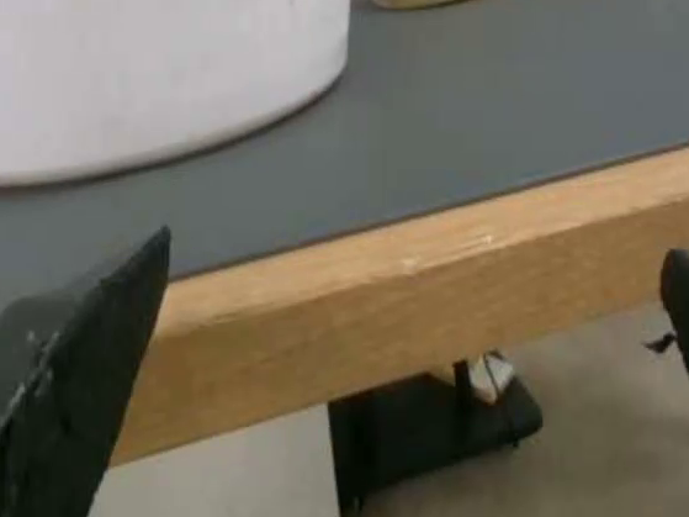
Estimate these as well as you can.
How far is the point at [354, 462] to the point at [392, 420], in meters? The segment joining the point at [354, 462] and the point at [392, 420] has a length of 0.119 m.
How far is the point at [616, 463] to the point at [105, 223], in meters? The segment joining the point at [616, 463] and the point at [105, 223] has a length of 1.195 m.
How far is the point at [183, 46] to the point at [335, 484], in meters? The segment joining the point at [183, 46] and the point at [335, 484] has a length of 0.922 m.
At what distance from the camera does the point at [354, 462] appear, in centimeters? The distance from the camera to the point at [354, 462] is 117.7 cm.
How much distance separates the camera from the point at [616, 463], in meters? The point at [616, 463] is at a depth of 1.155 m.
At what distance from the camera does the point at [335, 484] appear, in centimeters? Seen from the camera, the point at [335, 484] lies at a depth of 104.2 cm.
